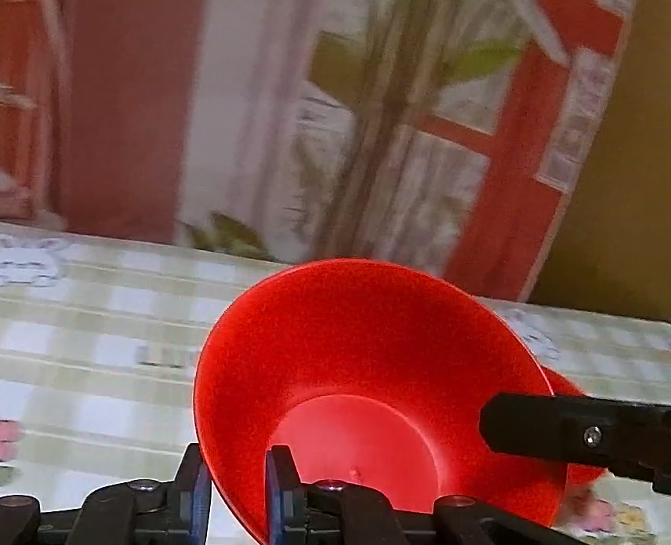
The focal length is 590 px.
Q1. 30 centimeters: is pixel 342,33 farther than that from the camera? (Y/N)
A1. Y

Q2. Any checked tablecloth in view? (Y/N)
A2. Y

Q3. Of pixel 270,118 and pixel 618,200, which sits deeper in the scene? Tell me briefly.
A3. Of the two, pixel 270,118 and pixel 618,200, the farther is pixel 618,200.

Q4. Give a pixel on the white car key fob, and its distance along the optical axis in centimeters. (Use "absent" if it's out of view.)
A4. absent

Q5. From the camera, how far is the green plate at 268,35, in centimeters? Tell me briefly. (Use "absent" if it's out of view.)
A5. absent

